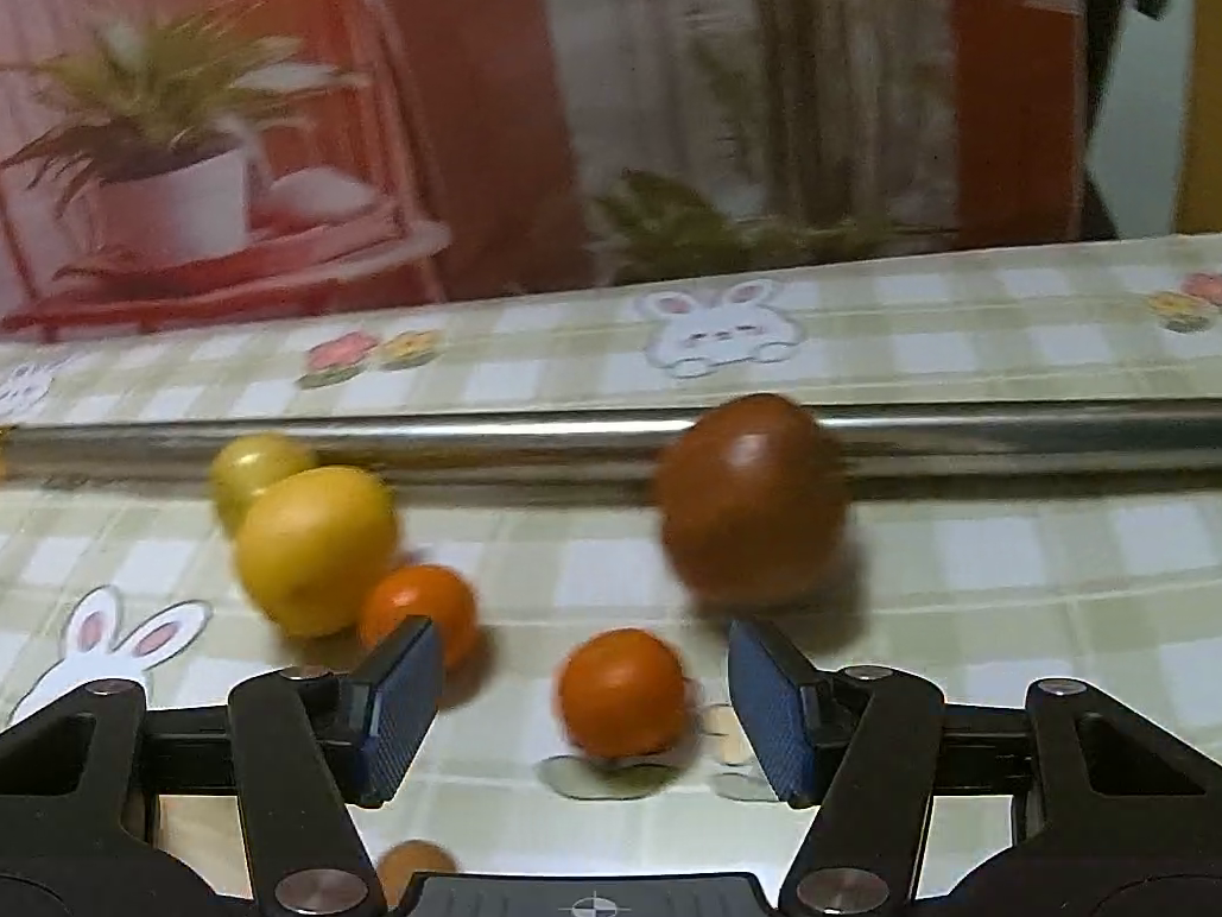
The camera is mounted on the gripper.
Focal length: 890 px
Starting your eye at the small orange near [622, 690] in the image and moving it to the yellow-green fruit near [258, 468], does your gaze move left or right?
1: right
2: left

2

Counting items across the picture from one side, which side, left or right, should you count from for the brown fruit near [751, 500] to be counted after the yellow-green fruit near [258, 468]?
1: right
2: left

2

